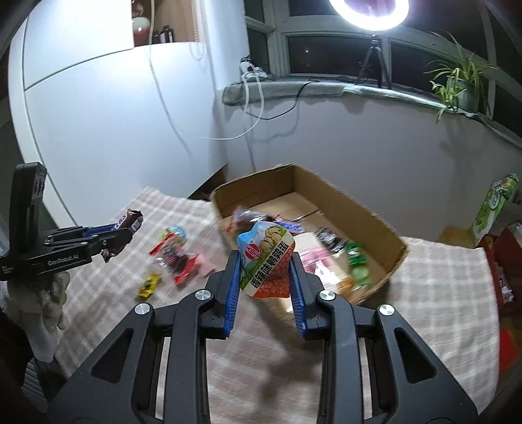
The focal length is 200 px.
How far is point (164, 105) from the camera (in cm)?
48.2
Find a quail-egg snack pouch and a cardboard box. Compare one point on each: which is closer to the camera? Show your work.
Quail-egg snack pouch: at (267, 246), depth ≈ 10.6 cm
Cardboard box: at (290, 192), depth ≈ 39.3 cm
Comparison: 10.6 < 39.3
Answer: quail-egg snack pouch
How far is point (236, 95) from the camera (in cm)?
62.7
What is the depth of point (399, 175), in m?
0.556
